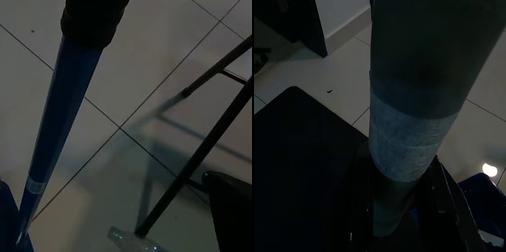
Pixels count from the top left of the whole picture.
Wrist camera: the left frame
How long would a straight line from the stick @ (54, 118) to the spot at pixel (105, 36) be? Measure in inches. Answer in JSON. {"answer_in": 1.5}
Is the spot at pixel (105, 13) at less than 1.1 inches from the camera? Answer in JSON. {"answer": false}
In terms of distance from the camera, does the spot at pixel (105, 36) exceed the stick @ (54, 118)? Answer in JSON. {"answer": false}
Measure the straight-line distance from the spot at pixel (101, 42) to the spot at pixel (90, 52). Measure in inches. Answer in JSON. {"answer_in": 0.2}
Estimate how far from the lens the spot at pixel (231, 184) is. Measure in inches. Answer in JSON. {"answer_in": 3.8}
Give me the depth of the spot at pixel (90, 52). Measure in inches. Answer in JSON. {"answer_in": 3.3}
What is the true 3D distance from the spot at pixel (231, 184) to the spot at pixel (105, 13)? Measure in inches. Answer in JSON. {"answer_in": 2.2}
